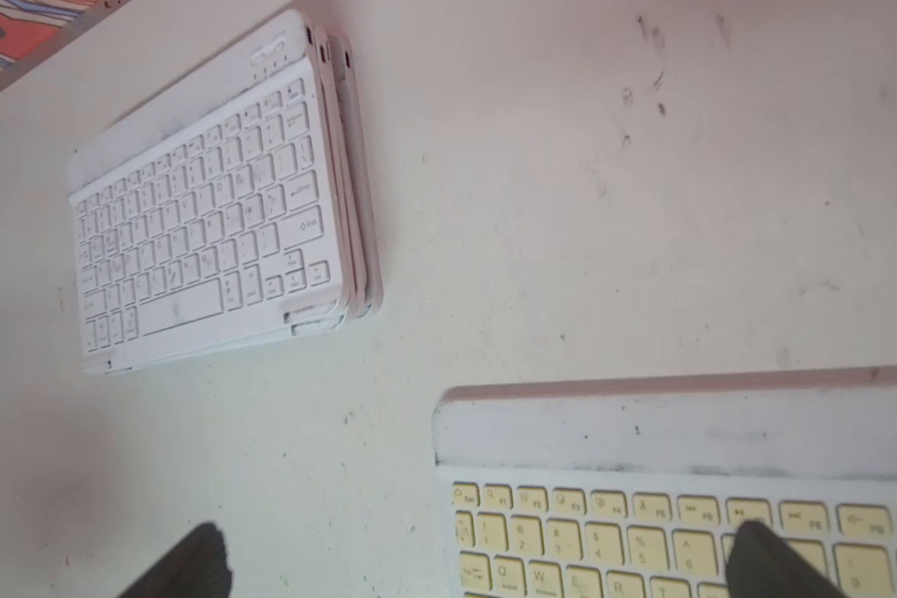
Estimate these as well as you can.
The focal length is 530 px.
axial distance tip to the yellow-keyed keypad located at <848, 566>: 51 millimetres
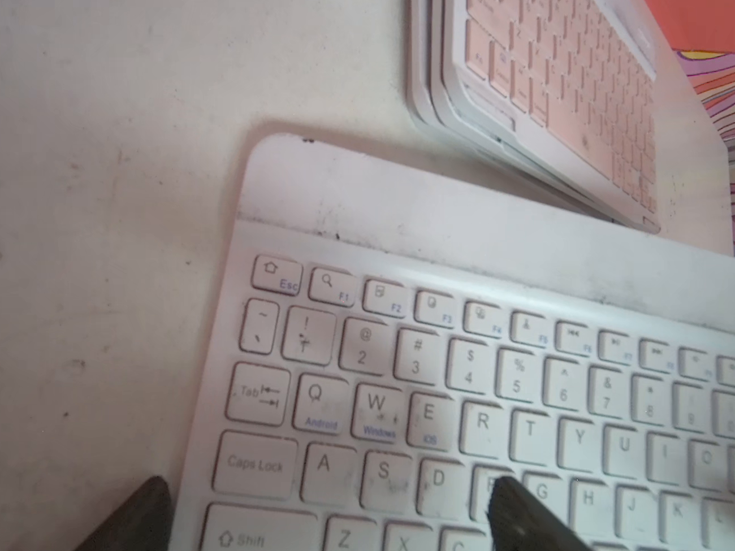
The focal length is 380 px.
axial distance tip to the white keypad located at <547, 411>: 34 millimetres
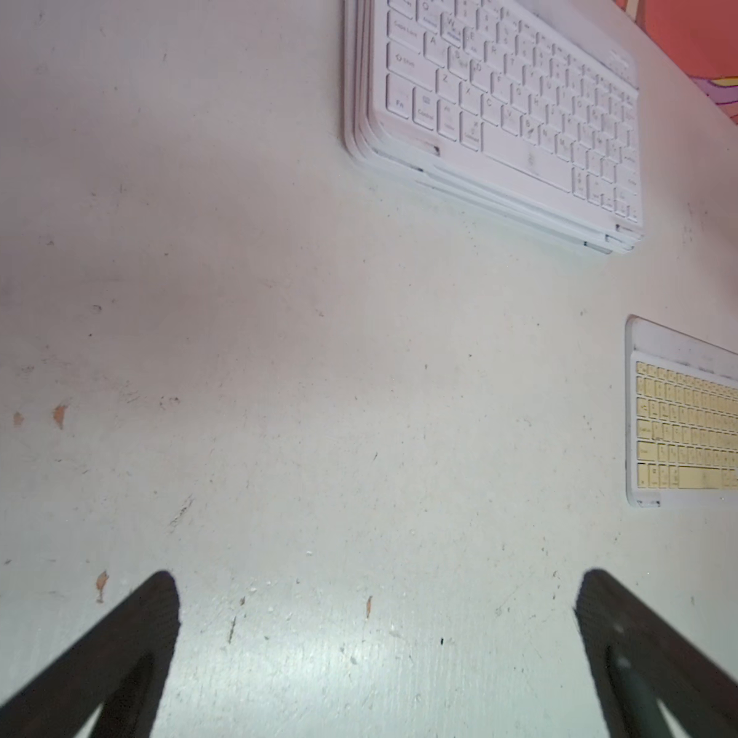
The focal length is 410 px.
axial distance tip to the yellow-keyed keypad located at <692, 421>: 261 millimetres
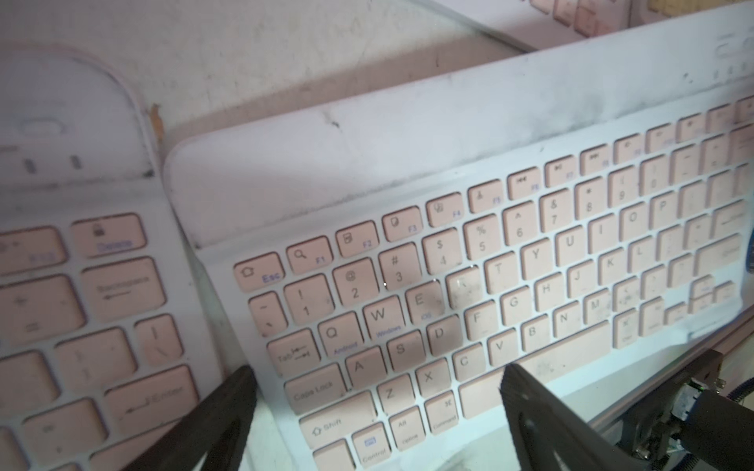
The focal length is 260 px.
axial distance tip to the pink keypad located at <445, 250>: 25 millimetres
